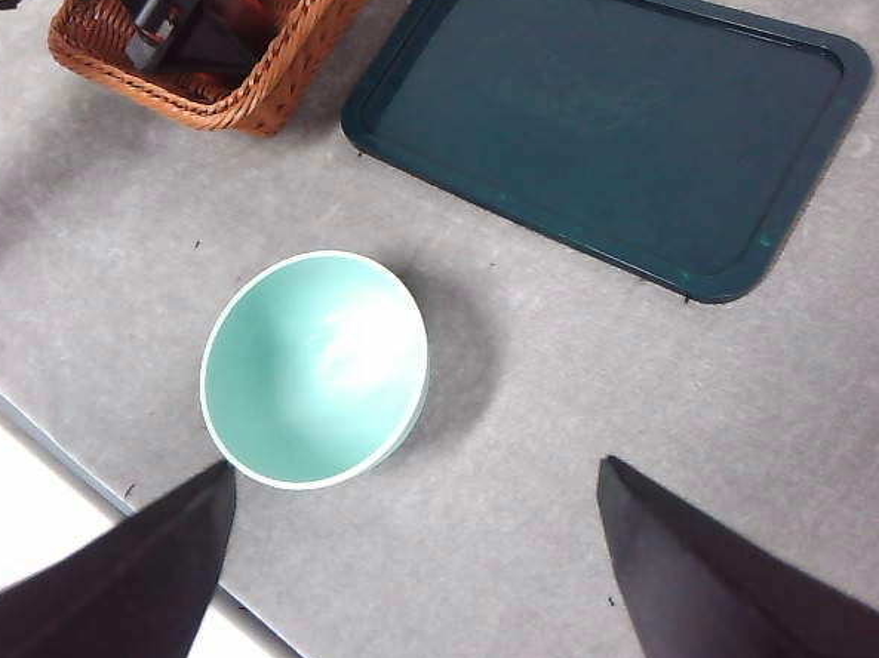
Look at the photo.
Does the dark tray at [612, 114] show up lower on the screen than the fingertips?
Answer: no
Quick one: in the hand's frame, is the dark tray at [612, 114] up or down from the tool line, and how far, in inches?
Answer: up by 1.7
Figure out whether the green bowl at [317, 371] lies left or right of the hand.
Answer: left
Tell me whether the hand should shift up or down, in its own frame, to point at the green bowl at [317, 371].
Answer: down
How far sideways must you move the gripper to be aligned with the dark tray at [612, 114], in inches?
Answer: right by 4.4
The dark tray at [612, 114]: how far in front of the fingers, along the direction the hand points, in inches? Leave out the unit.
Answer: 11.5
